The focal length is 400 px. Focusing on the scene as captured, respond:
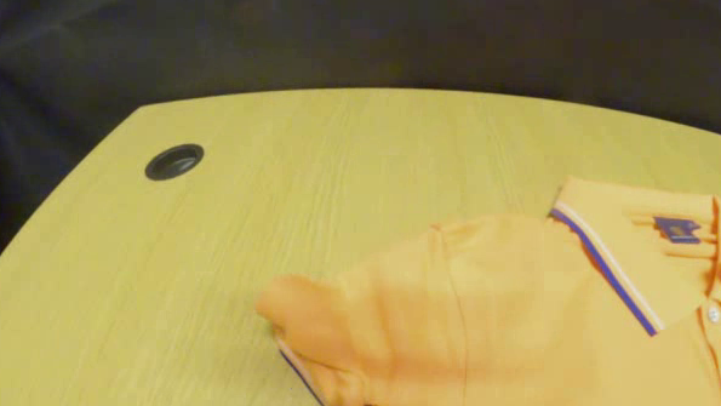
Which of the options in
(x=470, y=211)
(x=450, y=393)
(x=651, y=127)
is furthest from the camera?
(x=651, y=127)

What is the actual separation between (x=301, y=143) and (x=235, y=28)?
0.22m

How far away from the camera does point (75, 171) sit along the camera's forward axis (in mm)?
344

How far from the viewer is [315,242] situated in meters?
0.24

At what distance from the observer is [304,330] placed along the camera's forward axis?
0.17 metres

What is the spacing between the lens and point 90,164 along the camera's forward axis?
13.85 inches

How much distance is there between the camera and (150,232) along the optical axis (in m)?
0.26

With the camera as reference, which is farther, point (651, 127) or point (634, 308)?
point (651, 127)

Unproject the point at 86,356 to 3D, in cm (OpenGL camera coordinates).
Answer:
(-16.1, -9.6, -16.8)

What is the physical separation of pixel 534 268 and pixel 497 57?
30.6cm

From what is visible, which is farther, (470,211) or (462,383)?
(470,211)

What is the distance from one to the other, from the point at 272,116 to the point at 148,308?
0.26 meters

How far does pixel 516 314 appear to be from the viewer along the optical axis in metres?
0.18

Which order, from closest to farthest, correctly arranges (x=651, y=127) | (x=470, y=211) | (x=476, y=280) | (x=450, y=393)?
1. (x=450, y=393)
2. (x=476, y=280)
3. (x=470, y=211)
4. (x=651, y=127)

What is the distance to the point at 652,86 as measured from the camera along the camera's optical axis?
1.180 feet

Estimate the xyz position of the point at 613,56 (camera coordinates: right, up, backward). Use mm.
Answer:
(293, 206, -354)

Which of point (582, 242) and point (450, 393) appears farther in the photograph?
point (582, 242)

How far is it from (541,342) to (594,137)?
10.84 inches

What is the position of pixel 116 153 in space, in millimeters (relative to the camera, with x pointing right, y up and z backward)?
(-265, 71, -364)

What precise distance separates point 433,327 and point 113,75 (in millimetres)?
583

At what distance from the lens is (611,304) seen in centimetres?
18.1

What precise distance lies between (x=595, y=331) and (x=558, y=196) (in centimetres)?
12.5

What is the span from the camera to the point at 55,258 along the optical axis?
9.30 inches
